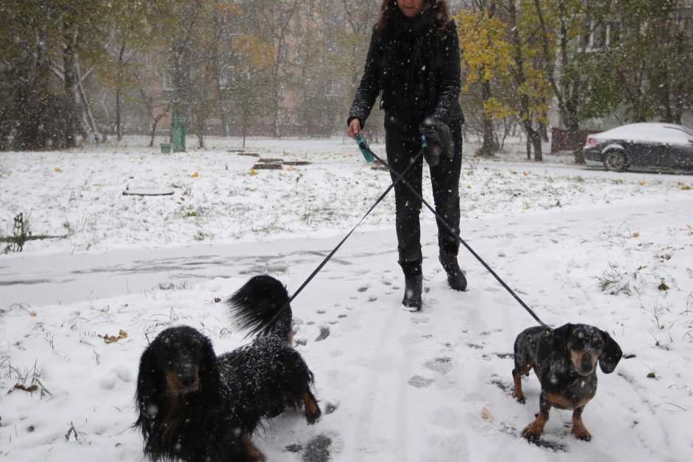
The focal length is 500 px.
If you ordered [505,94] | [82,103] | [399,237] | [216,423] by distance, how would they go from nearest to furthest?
[216,423]
[399,237]
[505,94]
[82,103]

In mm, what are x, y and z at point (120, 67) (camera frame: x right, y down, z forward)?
(-8792, -6437, 19827)

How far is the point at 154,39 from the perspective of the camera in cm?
1919

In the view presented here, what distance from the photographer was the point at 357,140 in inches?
124

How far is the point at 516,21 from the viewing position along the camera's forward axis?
1693 cm

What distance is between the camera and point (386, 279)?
4.02 meters

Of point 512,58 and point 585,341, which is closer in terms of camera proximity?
point 585,341

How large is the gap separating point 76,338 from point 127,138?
1334 inches

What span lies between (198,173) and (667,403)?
980 cm

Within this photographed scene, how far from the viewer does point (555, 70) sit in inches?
737

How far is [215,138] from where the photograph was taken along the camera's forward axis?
3523cm

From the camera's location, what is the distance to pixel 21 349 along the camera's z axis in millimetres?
2708

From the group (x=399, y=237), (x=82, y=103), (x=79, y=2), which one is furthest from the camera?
(x=82, y=103)

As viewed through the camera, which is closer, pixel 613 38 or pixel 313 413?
pixel 313 413

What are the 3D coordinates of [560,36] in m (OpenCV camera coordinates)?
(7.40, -6.73, 16.58)

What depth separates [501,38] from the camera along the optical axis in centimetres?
1630

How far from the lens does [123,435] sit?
81.1 inches

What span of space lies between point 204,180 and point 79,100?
16.5 m

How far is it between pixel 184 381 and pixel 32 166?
12.1 metres

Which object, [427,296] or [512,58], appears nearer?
[427,296]

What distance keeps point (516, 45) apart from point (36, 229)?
50.9ft

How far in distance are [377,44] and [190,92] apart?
21.7 m

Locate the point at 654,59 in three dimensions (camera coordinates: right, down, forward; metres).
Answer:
(10.63, -5.93, 16.41)
